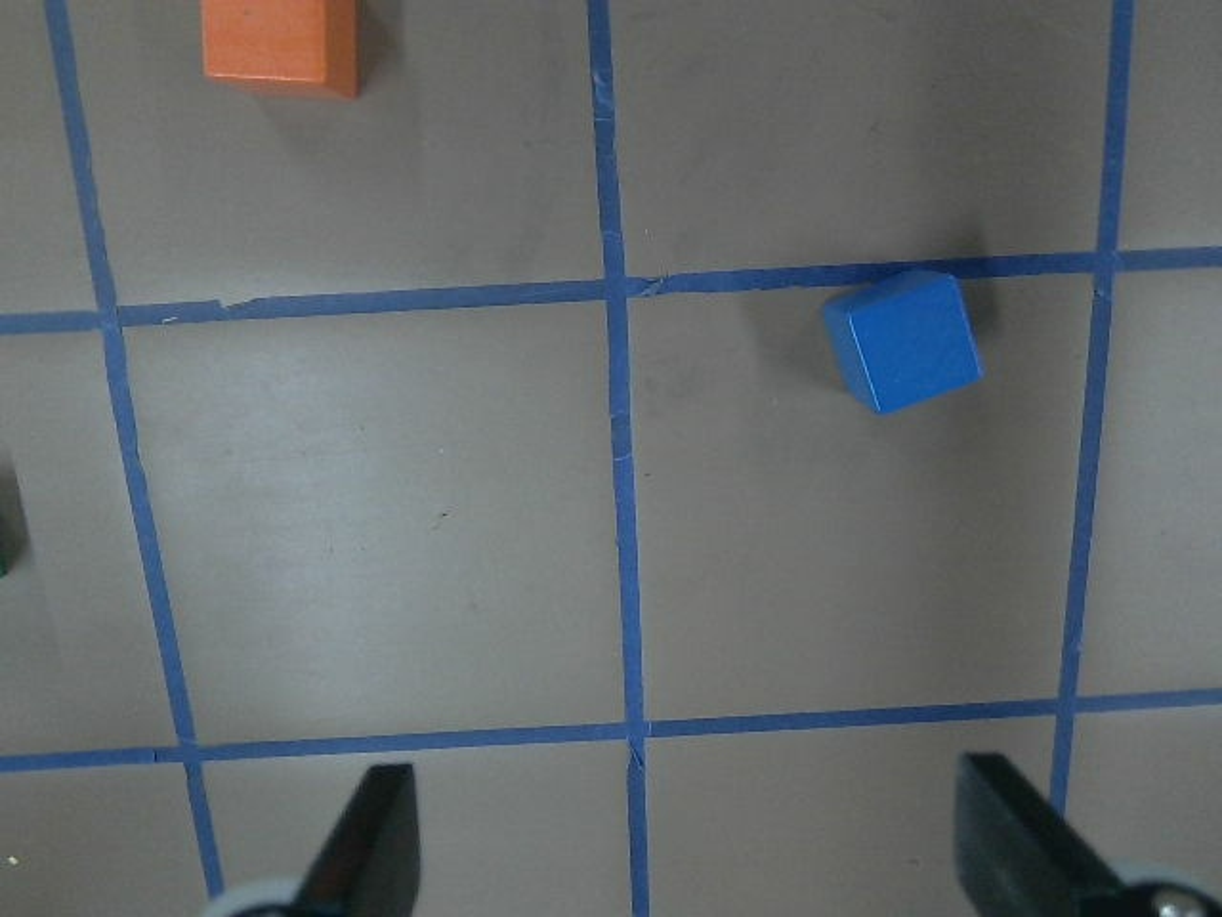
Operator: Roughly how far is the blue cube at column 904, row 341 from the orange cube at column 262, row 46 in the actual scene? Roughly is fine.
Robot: 0.29 meters.
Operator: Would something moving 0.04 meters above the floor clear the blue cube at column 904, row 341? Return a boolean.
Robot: False
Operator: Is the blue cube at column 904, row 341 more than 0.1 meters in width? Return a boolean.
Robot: False
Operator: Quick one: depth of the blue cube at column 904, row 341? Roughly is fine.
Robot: 0.38 meters.
